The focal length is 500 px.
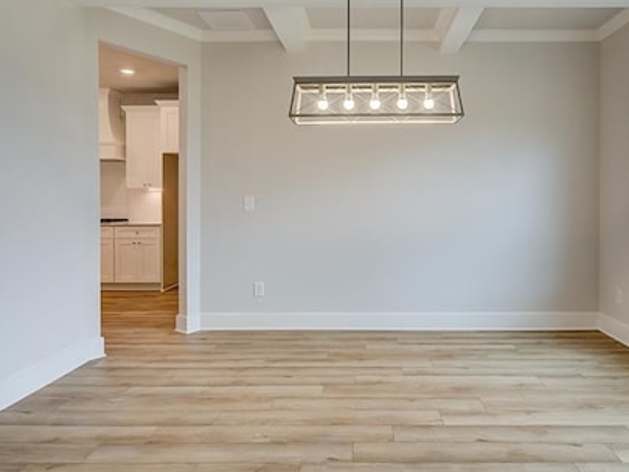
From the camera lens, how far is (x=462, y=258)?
4.54 m

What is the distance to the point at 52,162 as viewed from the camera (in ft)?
11.5

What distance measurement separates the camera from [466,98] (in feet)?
14.6

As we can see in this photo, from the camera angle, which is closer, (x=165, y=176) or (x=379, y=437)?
(x=379, y=437)

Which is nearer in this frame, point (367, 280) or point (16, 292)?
point (16, 292)

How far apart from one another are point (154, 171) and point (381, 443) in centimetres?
552

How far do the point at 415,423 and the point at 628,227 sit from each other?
261cm

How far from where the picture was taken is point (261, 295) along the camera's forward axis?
4.74 metres

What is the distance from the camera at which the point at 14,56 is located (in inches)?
122

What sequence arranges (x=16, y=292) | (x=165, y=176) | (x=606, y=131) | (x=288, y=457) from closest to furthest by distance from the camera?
1. (x=288, y=457)
2. (x=16, y=292)
3. (x=606, y=131)
4. (x=165, y=176)

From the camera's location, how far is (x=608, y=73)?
416 centimetres

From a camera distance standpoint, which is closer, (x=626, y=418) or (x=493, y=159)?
(x=626, y=418)

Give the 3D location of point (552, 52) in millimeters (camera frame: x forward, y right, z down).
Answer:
(4329, 2190, -1693)

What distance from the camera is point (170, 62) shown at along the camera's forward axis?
446 centimetres

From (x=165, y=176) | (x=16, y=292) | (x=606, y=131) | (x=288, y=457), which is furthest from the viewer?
(x=165, y=176)

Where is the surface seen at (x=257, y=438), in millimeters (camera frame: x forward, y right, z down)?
(2555, -271, 994)

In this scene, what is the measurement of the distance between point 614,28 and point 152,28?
12.9 feet

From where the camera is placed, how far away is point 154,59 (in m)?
4.36

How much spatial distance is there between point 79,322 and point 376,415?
7.70 feet

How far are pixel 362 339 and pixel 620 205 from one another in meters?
2.47

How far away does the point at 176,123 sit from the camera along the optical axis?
22.4ft

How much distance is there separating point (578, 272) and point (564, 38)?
216cm

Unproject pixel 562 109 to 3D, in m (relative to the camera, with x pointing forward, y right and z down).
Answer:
(4.36, 2.30, -1.17)
